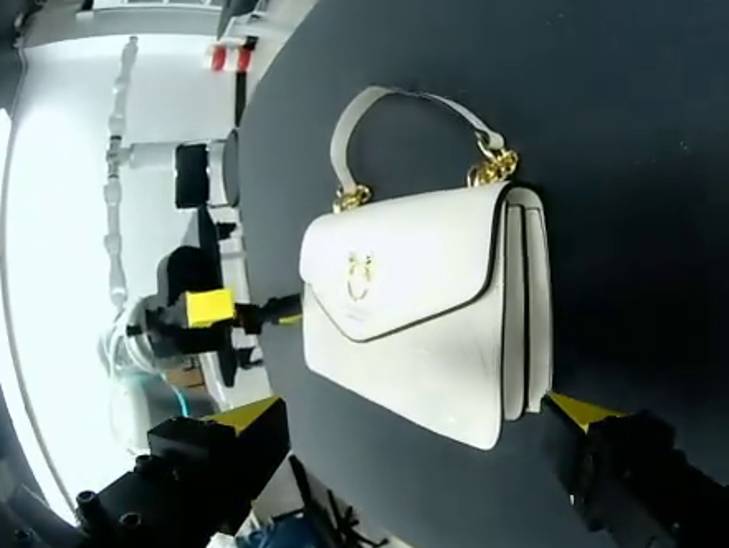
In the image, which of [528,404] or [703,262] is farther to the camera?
[528,404]

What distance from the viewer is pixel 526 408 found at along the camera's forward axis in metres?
0.17

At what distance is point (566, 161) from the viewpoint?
156mm

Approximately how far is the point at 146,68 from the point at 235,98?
1.01m

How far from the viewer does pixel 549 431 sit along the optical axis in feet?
0.29

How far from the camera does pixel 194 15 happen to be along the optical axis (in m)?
2.39

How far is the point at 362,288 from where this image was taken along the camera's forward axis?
8.55 inches

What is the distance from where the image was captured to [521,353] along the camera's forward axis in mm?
157

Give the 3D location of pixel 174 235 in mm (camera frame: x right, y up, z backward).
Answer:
(-1574, 301, -2564)

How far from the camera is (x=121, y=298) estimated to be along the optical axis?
1581 millimetres

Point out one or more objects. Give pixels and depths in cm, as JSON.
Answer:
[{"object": "bag", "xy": [424, 297], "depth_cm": 17.4}]

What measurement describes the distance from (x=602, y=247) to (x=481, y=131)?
94mm

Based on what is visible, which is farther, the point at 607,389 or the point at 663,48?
the point at 607,389

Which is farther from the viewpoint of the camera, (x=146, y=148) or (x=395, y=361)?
(x=146, y=148)

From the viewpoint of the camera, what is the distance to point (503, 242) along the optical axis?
0.469 ft

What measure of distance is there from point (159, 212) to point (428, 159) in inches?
113.08

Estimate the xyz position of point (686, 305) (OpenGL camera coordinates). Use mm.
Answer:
(147, -16, -110)

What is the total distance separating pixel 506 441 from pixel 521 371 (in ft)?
0.28
